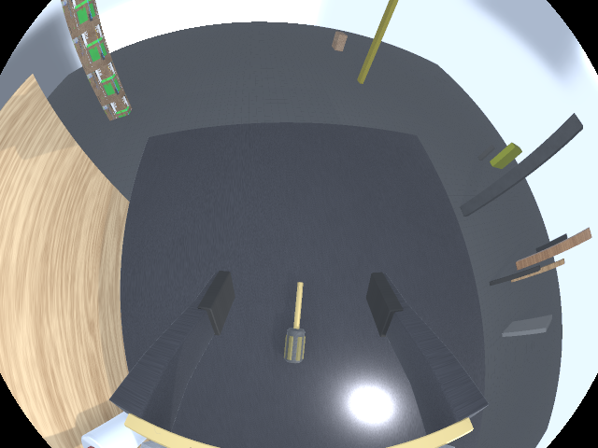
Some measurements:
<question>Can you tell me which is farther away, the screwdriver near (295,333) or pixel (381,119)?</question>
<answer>pixel (381,119)</answer>
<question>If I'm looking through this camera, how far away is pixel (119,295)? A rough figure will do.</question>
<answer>approx. 445 mm</answer>
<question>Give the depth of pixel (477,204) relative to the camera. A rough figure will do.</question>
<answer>approx. 1129 mm</answer>
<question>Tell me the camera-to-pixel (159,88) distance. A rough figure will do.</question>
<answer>approx. 1353 mm</answer>
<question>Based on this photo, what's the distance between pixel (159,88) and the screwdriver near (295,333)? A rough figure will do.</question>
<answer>approx. 2237 mm</answer>
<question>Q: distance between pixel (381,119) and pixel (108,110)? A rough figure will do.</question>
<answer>approx. 2380 mm</answer>
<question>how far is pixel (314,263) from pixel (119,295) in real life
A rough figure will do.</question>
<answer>approx. 617 mm</answer>
